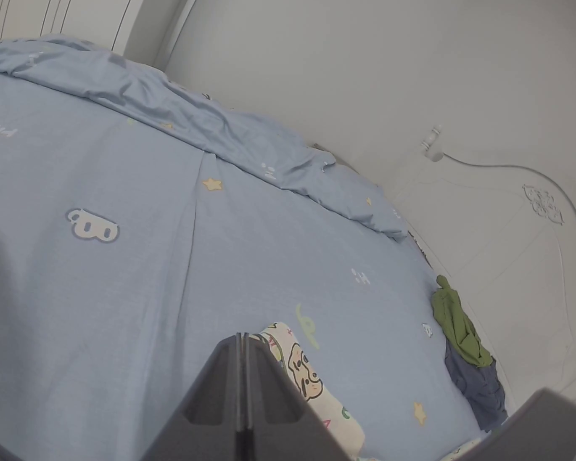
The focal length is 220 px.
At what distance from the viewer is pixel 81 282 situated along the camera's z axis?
0.363 feet

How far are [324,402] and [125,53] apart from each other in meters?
1.156

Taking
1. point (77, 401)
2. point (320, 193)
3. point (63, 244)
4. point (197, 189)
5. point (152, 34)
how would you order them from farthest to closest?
point (152, 34)
point (320, 193)
point (197, 189)
point (63, 244)
point (77, 401)

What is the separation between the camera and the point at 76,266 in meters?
0.115

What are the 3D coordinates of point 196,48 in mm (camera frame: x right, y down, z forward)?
(-480, -1079, 965)

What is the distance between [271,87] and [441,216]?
1.215 metres

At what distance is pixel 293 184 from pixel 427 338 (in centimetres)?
44.7

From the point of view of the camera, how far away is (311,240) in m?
0.383

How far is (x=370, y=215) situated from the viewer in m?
0.666

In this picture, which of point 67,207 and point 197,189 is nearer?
point 67,207

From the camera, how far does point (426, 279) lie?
70.9 centimetres

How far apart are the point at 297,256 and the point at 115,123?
0.382 m

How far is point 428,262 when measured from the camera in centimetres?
97.5

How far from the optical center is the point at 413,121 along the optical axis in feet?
4.300

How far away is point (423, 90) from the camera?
129.3 centimetres

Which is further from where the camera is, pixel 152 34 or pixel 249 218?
pixel 152 34

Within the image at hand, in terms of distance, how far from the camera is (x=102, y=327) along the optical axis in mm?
104

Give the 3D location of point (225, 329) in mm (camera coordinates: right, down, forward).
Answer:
(-50, 83, 169)

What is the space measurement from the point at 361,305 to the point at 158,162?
37.7cm

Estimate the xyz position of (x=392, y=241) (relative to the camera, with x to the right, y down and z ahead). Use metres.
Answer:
(0.380, 0.039, 0.777)

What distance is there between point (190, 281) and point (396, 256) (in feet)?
2.135

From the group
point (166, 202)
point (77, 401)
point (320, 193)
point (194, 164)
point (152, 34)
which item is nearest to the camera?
point (77, 401)

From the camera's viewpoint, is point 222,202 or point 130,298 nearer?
point 130,298
